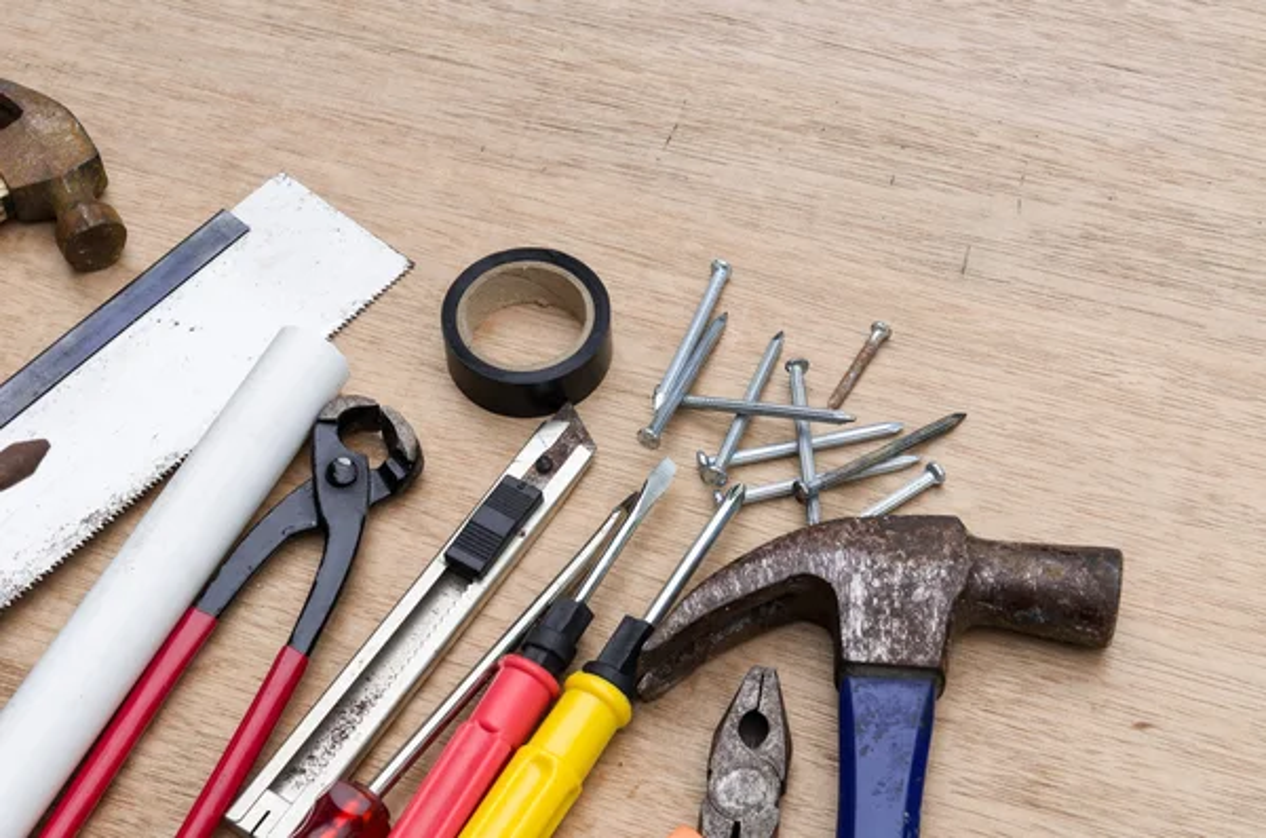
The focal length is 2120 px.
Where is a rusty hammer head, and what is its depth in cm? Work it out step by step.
Position in the image: (891, 596)
Opposite edges: (667, 617), (1119, 575)
Span in the image = √((1119 - 667)² + (617 - 575)²) = 454 px
Actual span ≈ 12.2 cm
Distance = focal length × actual span / span in the image = 2120 × 12.2 / 454 = 57.0 cm
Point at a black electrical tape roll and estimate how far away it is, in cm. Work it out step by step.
Position in the image: (515, 292)
Opposite edges: (526, 248), (530, 414)
Span in the image = √((530 - 526)² + (414 - 248)²) = 166 px
Actual span ≈ 4.9 cm
Distance = focal length × actual span / span in the image = 2120 × 4.9 / 166 = 62.6 cm
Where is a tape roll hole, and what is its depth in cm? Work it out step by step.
Position in the image: (526, 315)
Opposite edges: (458, 321), (591, 311)
Span in the image = √((591 - 458)² + (321 - 311)²) = 133 px
Actual span ≈ 4.0 cm
Distance = focal length × actual span / span in the image = 2120 × 4.0 / 133 = 63.8 cm
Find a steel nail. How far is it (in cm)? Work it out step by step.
Position in the image: (790, 482)
Opposite edges: (714, 501), (916, 461)
Span in the image = √((916 - 714)² + (501 - 461)²) = 206 px
Actual span ≈ 6.0 cm
Distance = focal length × actual span / span in the image = 2120 × 6.0 / 206 = 61.7 cm
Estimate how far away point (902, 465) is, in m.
0.617
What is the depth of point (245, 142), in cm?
68.3
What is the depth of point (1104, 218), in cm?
67.1
